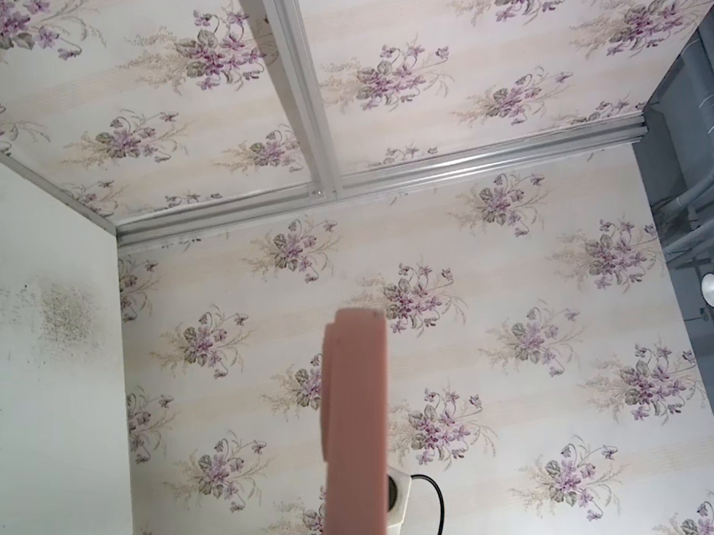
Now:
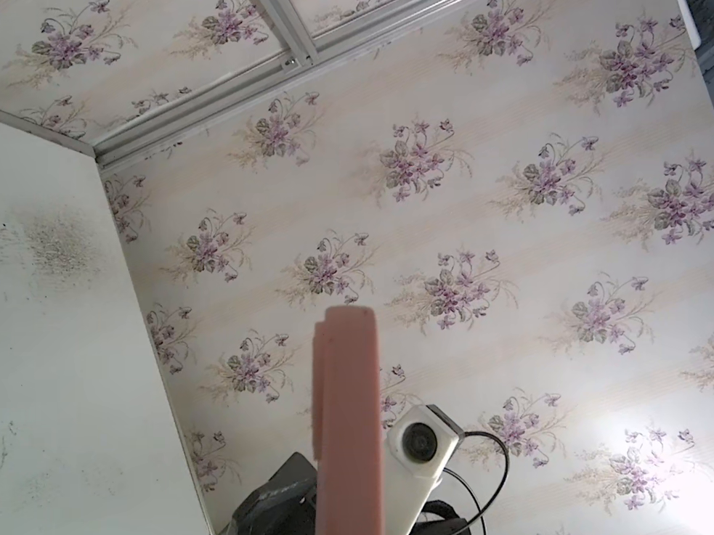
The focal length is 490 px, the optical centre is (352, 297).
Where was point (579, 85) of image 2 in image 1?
[565, 263]
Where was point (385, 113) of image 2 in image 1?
[393, 252]
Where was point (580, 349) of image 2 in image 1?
[551, 508]
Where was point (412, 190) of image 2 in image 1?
[409, 325]
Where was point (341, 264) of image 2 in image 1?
hidden
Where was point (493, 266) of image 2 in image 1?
[475, 411]
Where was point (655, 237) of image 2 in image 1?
[625, 410]
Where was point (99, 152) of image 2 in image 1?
[121, 232]
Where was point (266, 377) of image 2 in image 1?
[234, 484]
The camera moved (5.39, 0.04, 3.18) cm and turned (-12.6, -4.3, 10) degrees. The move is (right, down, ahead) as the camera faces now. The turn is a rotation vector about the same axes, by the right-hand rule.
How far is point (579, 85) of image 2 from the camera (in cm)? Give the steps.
Same point in image 1: (565, 263)
Lens distortion: small, but non-square pixels can throw off triangulation
Estimated depth ≈ 76.0 cm
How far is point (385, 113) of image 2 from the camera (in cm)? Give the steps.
Same point in image 1: (393, 252)
Lens distortion: small, but non-square pixels can throw off triangulation
Estimated depth ≈ 80.8 cm
